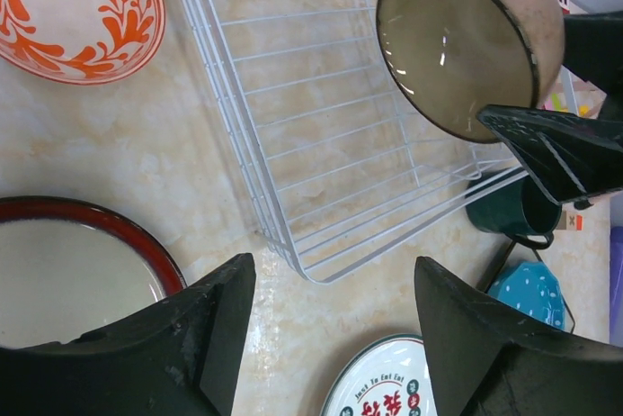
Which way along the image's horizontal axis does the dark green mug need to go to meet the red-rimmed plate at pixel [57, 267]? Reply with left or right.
left
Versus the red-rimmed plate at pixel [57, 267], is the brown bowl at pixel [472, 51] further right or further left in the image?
right
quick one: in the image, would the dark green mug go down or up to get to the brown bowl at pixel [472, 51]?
up
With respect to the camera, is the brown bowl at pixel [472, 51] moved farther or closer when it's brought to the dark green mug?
farther
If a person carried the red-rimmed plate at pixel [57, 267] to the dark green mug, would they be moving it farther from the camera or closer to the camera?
farther
